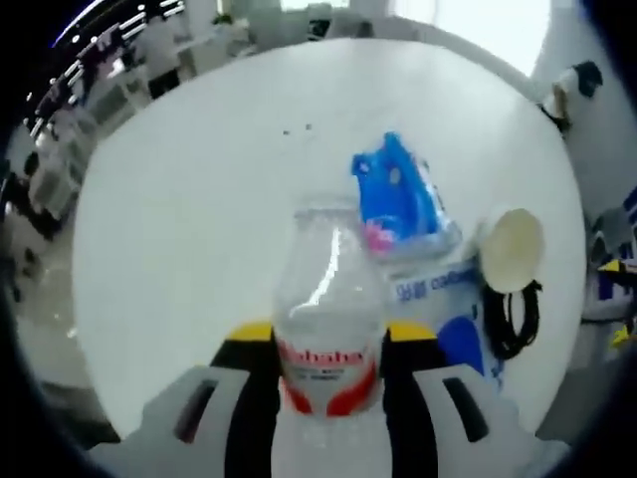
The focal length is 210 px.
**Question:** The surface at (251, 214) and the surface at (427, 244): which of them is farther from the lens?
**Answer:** I'd go with the surface at (251, 214).

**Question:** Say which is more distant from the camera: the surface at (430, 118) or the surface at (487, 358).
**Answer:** The surface at (430, 118) is farther.

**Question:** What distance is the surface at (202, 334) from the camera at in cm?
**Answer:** 15.7 centimeters or so.

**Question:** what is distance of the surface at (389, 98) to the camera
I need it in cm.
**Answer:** Approximately 36.3 centimeters.

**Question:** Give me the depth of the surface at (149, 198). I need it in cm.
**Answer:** That's 22.8 centimeters.

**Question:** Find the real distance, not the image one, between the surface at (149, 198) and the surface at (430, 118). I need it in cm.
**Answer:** Looks like 51.0 centimeters.

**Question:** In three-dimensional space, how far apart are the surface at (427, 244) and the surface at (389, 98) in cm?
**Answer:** I'd say 35.2 centimeters.

